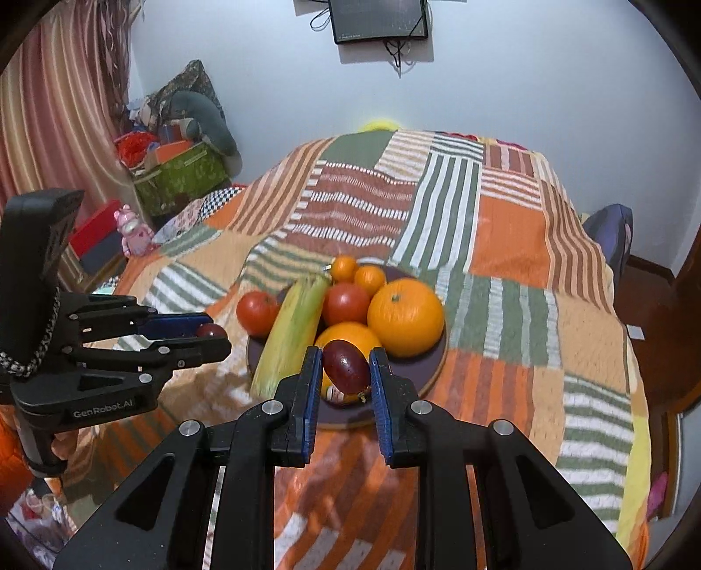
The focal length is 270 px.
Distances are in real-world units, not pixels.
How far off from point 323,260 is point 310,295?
0.159 m

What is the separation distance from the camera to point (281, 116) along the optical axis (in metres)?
1.183

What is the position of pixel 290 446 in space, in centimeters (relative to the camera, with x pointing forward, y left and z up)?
(6.7, 1.5, -4.4)

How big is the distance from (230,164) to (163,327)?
65.69 inches

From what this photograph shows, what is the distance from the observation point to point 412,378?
20.5 cm

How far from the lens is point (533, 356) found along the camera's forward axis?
0.667 feet

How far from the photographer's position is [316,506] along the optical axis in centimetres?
14.3

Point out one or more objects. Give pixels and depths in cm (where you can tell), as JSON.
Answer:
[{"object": "curtain", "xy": [57, 131]}, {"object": "striped patchwork cloth", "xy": [503, 228], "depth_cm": 33.5}, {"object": "wall screen", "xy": [378, 19]}, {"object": "plate", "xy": [432, 368], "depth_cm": 20.6}]

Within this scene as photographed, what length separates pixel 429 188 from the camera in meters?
0.411

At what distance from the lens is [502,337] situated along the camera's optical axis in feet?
0.738

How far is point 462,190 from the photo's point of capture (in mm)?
400

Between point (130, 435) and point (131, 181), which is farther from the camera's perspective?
point (131, 181)

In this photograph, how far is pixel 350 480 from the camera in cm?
15.7

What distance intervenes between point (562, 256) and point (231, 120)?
164.7cm

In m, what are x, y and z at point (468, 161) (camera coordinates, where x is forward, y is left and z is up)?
(0.439, -0.244, 0.250)

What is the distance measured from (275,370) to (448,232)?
11.92 inches

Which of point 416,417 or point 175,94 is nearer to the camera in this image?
point 416,417

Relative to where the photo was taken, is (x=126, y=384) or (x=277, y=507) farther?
(x=277, y=507)
